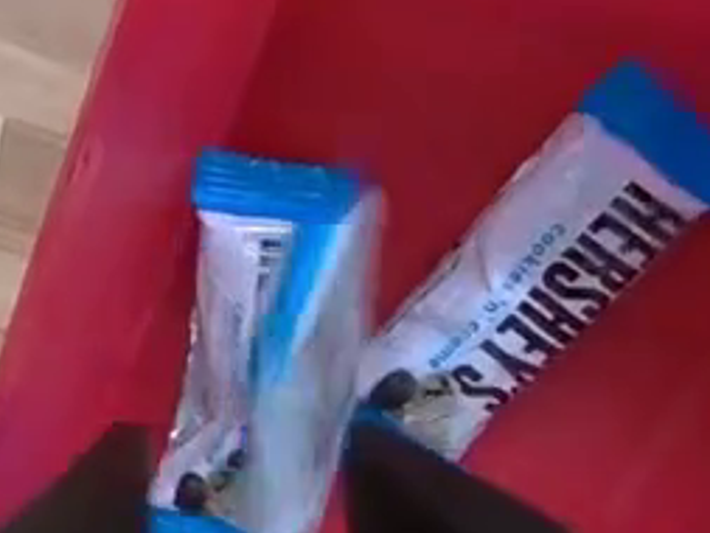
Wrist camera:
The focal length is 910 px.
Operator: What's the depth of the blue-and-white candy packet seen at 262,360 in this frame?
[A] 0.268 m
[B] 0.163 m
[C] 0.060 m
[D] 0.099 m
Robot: [B] 0.163 m
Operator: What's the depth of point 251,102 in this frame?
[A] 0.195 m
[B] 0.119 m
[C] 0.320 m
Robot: [A] 0.195 m
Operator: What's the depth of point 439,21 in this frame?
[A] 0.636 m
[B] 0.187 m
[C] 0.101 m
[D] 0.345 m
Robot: [B] 0.187 m
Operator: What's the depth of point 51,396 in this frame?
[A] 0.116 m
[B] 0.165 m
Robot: [B] 0.165 m
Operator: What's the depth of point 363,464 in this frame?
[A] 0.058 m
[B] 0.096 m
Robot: [B] 0.096 m
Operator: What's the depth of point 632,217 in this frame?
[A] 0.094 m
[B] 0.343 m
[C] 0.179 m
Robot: [C] 0.179 m
